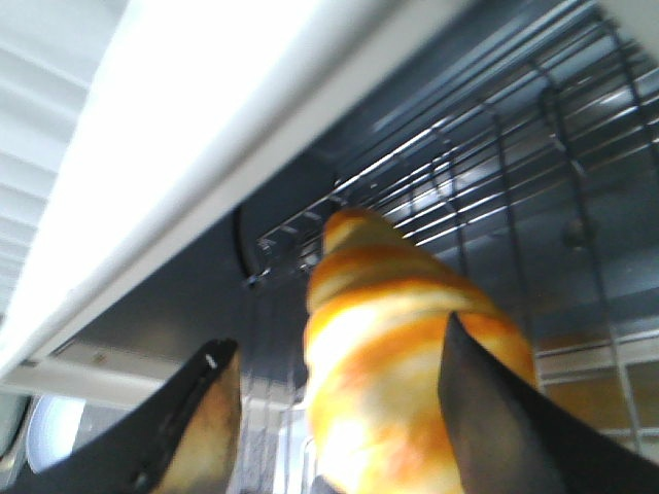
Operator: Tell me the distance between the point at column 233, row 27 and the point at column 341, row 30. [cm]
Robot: Roughly 3.0cm
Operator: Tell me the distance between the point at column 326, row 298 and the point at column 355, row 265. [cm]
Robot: Roughly 1.5cm
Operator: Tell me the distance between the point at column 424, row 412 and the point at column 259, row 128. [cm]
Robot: Roughly 9.8cm
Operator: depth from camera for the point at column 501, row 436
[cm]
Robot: Roughly 7.9cm
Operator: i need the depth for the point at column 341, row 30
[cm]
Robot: Roughly 5.5cm
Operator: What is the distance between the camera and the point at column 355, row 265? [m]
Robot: Roughly 0.175m
